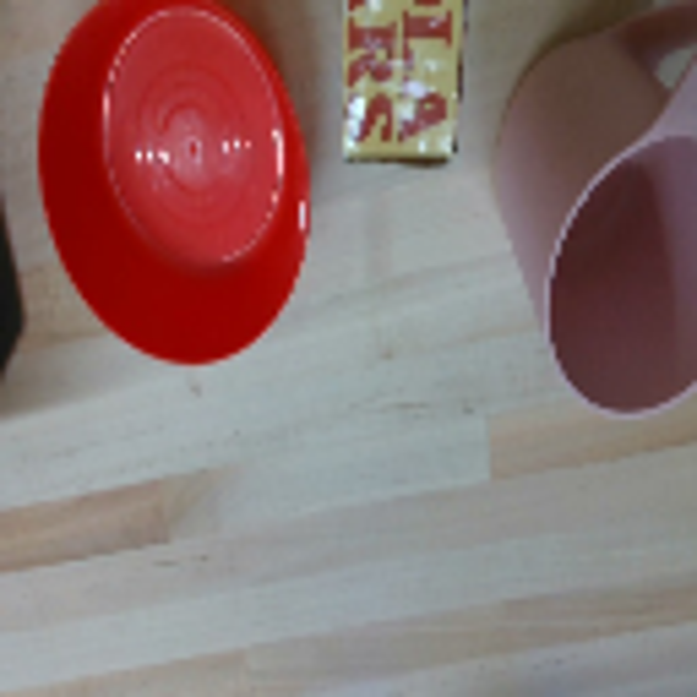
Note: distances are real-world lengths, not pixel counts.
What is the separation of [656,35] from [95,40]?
23.3 centimetres

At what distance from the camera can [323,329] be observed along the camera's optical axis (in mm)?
337

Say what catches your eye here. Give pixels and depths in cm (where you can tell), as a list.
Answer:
- pink cup [618, 247]: 29.1 cm
- small red bowl [182, 176]

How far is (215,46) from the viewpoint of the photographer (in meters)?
0.289

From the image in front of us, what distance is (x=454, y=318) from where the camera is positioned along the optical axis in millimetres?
336

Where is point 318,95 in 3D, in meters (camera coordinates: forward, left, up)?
(0.296, 0.014, 0.083)

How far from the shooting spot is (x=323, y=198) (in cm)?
31.3

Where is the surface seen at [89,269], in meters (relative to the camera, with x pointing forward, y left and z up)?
(0.300, 0.115, 0.026)

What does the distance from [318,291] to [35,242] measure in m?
0.135

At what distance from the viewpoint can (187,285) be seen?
318 millimetres

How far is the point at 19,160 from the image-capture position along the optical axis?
1.010ft

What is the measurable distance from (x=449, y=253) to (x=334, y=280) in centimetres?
5.6

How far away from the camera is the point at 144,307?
12.14 inches

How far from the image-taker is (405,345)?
341mm

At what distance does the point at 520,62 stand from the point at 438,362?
114mm
